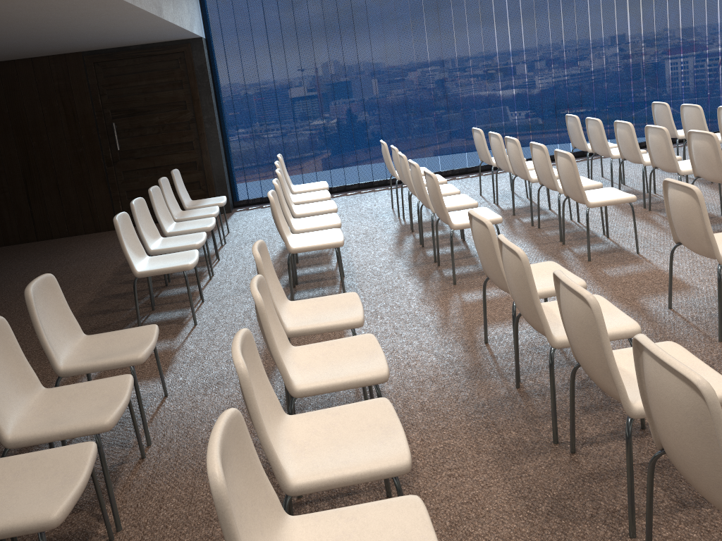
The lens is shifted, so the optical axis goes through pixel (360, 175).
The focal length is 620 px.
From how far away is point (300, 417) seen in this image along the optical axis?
2.39m

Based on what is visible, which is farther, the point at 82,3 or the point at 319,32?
the point at 319,32

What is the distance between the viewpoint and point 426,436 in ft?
9.72

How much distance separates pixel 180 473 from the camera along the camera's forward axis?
9.59 feet

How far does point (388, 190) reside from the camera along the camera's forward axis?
893 centimetres

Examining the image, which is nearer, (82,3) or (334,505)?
(334,505)

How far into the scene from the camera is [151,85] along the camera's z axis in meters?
8.42

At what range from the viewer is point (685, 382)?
1.62 meters

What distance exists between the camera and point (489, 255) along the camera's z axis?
3361 mm

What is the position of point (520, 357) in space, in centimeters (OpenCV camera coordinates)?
(93, 106, 360)

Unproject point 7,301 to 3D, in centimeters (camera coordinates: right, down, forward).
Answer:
(-340, 122, 595)

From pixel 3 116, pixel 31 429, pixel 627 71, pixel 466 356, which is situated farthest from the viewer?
pixel 627 71

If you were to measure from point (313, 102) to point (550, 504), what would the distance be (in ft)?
23.0

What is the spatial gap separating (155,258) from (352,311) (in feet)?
7.52

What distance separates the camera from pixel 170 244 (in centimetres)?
551

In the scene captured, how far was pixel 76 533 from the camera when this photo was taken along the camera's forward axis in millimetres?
2600

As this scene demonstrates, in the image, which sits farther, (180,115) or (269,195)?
(180,115)

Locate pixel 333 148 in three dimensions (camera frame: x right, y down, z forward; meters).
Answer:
(-0.40, -0.39, 9.01)

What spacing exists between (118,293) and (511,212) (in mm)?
4142

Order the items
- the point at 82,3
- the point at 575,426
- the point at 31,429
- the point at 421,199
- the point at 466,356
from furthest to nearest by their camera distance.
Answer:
the point at 421,199 > the point at 82,3 > the point at 466,356 > the point at 575,426 > the point at 31,429

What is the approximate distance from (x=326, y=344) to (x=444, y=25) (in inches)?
266

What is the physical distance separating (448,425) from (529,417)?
1.28ft

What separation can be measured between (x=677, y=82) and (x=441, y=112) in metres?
3.72
